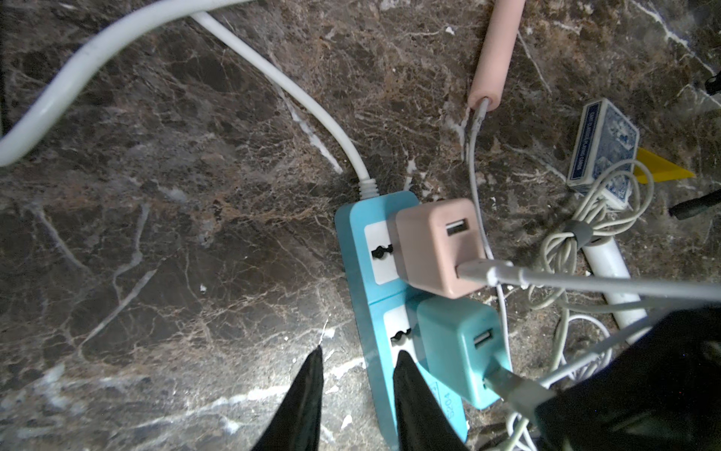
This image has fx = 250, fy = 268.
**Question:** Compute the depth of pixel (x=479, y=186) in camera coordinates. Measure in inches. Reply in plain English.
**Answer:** Pixel (x=479, y=186) has a depth from the camera of 8.6 inches.

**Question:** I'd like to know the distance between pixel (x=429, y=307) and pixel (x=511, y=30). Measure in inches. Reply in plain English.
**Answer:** The segment joining pixel (x=429, y=307) and pixel (x=511, y=30) has a length of 9.1 inches.

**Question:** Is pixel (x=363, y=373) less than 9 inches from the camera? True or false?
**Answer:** True

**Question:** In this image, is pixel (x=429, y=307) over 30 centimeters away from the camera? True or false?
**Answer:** False

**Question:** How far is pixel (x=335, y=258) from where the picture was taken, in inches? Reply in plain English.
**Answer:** The camera is separated from pixel (x=335, y=258) by 6.8 inches.

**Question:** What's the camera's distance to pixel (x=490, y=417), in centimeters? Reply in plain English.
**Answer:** Pixel (x=490, y=417) sits 20.7 centimeters from the camera.

